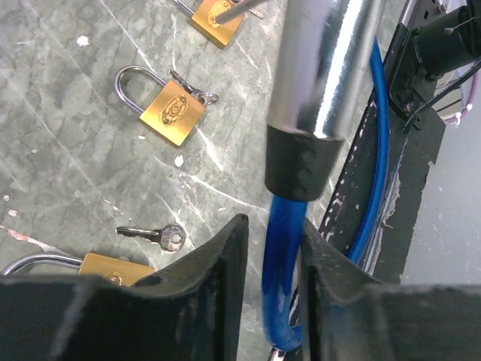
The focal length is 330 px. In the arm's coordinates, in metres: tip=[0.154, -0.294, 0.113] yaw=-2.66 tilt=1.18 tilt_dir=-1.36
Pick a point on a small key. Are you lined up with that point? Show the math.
Small key: at (168, 236)
Going straight down, the gripper lands at: (200, 231)
Error right in the picture ≈ -0.022 m
Error up in the picture ≈ -0.005 m
Picture right, in the arm's axes = (cos(yaw), sin(yaw)) = (cos(-2.66), sin(-2.66)) = (-0.886, -0.463)
Picture up, in the arm's axes = (-sin(yaw), cos(yaw)) = (0.463, -0.886)
Move = error right × picture right + error up × picture up = -0.022 × (-0.886, -0.463) + (-0.005) × (0.463, -0.886) = (0.017, 0.015) m
Goal = tip + move = (0.154, -0.294) + (0.017, 0.015) = (0.171, -0.279) m
Length of the move = √(0.017² + 0.015²) = 0.023 m
Lined up (within 0.02 m)? 0.023 ≥ 0.02, so no
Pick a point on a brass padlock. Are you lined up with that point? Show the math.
Brass padlock: at (170, 116)
Going straight down, the gripper lands at: (200, 231)
Error right in the picture ≈ -0.031 m
Error up in the picture ≈ 0.075 m
Picture right, in the arm's axes = (cos(yaw), sin(yaw)) = (cos(-2.66), sin(-2.66)) = (-0.886, -0.463)
Picture up, in the arm's axes = (-sin(yaw), cos(yaw)) = (0.463, -0.886)
Move = error right × picture right + error up × picture up = -0.031 × (-0.886, -0.463) + 0.075 × (0.463, -0.886) = (0.062, -0.052) m
Goal = tip + move = (0.154, -0.294) + (0.062, -0.052) = (0.216, -0.346) m
Length of the move = √(0.062² + (-0.052)²) = 0.081 m
Lined up (within 0.02 m)? 0.081 ≥ 0.02, so no
